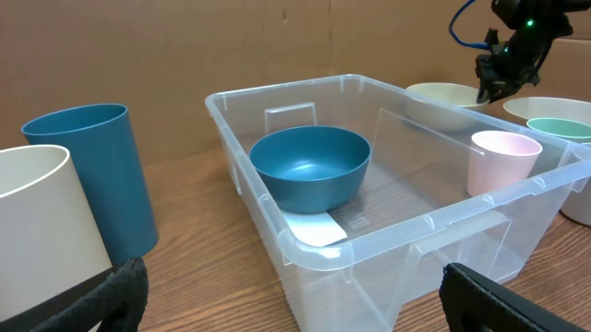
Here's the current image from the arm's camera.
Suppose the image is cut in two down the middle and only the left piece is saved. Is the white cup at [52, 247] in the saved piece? Yes
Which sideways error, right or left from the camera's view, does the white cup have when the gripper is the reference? Left
